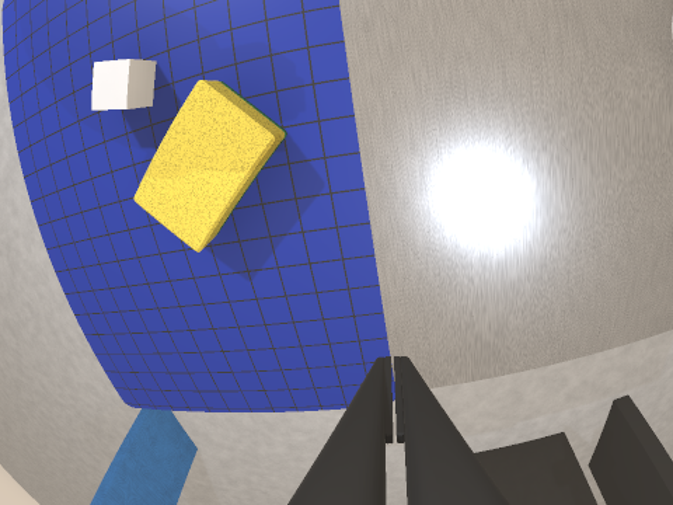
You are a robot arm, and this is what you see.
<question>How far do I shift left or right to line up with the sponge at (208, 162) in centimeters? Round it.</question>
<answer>11 centimeters to the left.</answer>
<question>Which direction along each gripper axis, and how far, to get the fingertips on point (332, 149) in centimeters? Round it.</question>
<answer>4 centimeters to the left, 4 centimeters up and 15 centimeters forward.</answer>
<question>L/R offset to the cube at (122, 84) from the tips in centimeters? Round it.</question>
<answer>17 centimeters to the left.</answer>
